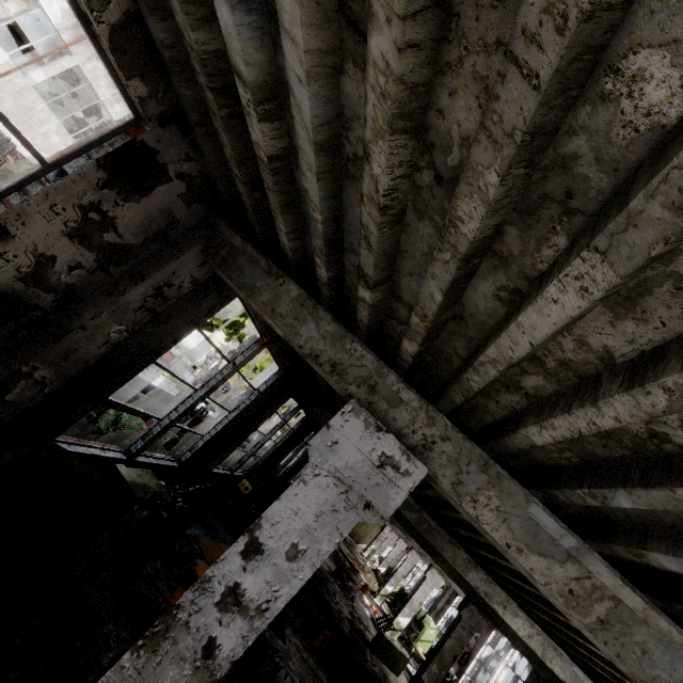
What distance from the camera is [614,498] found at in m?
2.08

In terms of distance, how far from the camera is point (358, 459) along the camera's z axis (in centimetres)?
272

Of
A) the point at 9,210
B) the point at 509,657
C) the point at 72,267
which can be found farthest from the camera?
the point at 509,657

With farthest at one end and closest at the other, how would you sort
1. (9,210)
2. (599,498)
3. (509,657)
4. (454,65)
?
(509,657), (9,210), (599,498), (454,65)

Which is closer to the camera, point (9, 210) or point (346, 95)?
point (346, 95)

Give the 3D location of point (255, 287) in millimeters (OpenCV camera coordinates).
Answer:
(-877, -550, 3484)

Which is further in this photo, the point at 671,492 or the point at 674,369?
the point at 671,492

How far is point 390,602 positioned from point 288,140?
108ft

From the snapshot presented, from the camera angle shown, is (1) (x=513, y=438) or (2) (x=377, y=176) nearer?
(2) (x=377, y=176)

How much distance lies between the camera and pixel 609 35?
89 centimetres

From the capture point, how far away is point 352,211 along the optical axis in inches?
93.4

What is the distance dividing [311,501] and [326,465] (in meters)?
0.28

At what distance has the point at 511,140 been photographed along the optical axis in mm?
1106

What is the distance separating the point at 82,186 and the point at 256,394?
20.2 ft

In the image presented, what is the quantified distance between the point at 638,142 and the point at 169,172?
11.2ft

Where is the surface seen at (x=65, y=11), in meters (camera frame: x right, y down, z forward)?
(-13.33, -15.96, 16.50)

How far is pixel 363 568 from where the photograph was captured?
26.2 meters

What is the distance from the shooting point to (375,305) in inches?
112

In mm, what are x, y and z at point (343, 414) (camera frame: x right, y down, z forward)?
(13, 613, 2863)

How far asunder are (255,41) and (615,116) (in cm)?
175

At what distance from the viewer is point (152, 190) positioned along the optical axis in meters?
3.16

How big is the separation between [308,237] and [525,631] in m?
8.96

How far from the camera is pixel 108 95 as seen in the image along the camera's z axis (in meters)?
19.8
